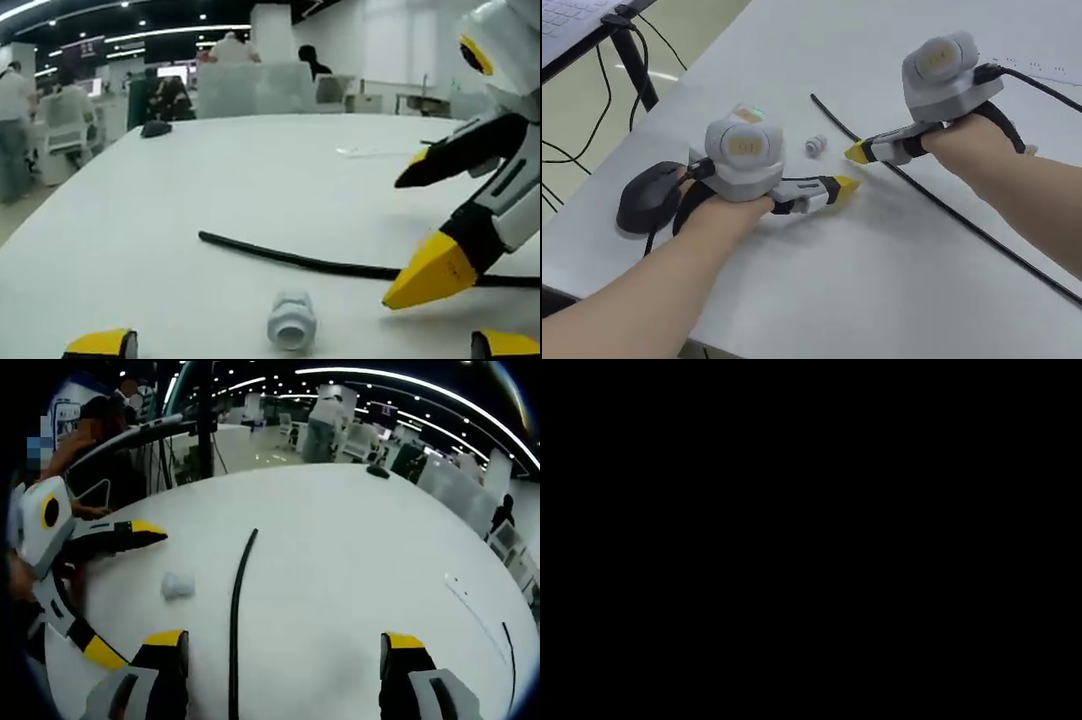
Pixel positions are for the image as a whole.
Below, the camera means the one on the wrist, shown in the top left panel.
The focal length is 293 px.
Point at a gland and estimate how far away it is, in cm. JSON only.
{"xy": [292, 321], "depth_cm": 13.0}
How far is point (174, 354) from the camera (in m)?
0.123
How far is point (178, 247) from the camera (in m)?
0.216
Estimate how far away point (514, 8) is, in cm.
9.3
